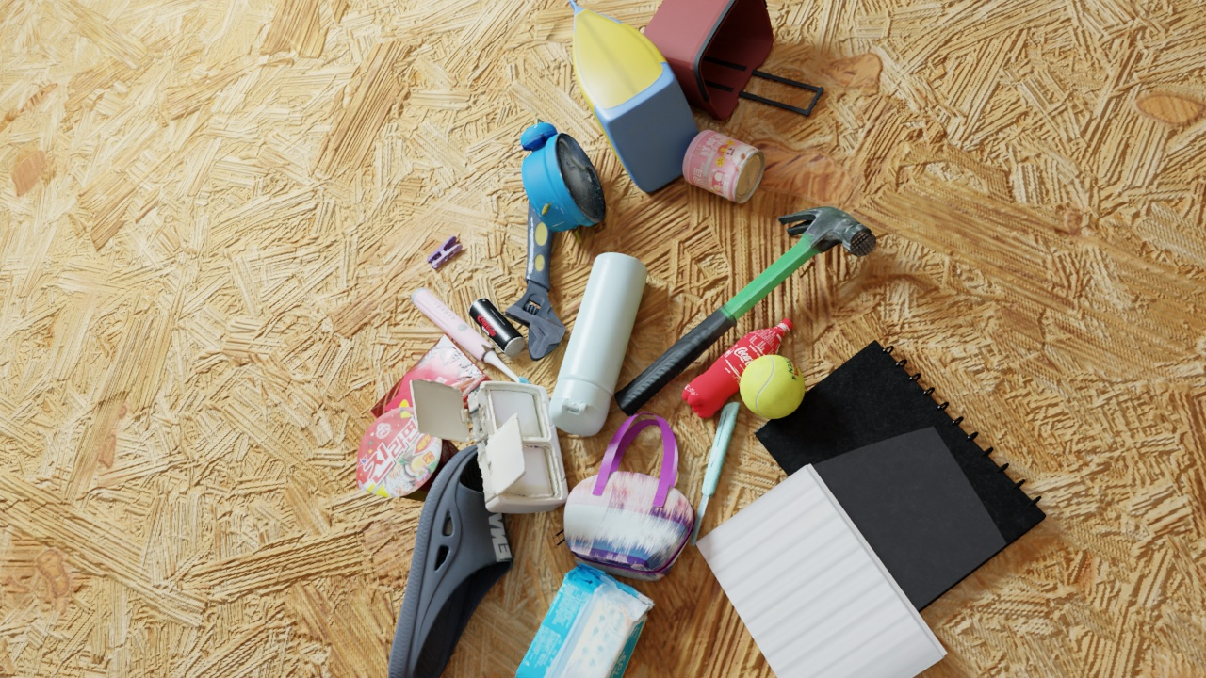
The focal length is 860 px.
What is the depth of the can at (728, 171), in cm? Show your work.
Edge pixels: (686, 150), (761, 180)
True size across the view ~ 9.5 cm
Apparent size = sqrt((761 - 686)**2 + (180 - 150)**2) = 81 px
Depth = focal length * true size / apparent size = 860 * 9.5 / 81 = 100.9 cm
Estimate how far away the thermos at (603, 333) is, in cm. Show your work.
Edge pixels: (625, 254), (570, 434)
True size across the view ~ 21.3 cm
Apparent size = sqrt((625 - 570)**2 + (434 - 254)**2) = 188 px
Depth = focal length * true size / apparent size = 860 * 21.3 / 188 = 97.4 cm
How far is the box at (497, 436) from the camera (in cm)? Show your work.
Edge pixels: (418, 428), (557, 429)
True size across the view ~ 14.4 cm
Apparent size = sqrt((557 - 418)**2 + (429 - 428)**2) = 139 px
Depth = focal length * true size / apparent size = 860 * 14.4 / 139 = 89.1 cm
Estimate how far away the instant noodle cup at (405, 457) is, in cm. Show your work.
Edge pixels: (416, 424), (357, 485)
True size across the view ~ 9.6 cm
Apparent size = sqrt((416 - 357)**2 + (485 - 424)**2) = 85 px
Depth = focal length * true size / apparent size = 860 * 9.6 / 85 = 97.1 cm
